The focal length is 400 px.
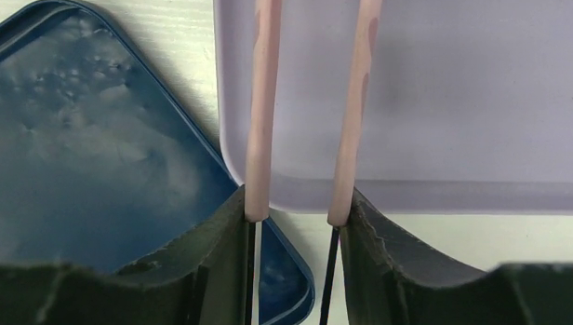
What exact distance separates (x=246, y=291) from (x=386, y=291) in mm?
59

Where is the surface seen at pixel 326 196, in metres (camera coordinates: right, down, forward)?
(0.019, 0.015, 0.187)

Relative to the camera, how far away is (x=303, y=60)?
0.542 ft

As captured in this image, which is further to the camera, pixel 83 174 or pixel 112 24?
pixel 83 174

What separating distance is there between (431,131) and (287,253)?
9.1 centimetres

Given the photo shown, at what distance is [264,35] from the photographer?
11.1 centimetres

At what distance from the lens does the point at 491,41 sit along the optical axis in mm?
161

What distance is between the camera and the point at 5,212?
0.194 m

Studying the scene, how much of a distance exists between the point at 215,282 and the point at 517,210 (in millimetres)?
171

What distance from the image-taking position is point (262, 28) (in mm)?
111

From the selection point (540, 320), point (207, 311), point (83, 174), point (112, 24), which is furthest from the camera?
point (83, 174)

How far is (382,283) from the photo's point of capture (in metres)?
0.068

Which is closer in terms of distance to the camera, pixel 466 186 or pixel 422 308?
pixel 422 308

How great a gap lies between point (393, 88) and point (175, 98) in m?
0.092

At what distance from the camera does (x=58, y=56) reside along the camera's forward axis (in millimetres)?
164

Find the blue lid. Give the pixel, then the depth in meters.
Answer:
(49, 154), 0.181 meters

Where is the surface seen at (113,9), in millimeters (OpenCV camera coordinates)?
(-68, -61, 159)

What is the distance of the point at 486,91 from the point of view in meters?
0.169
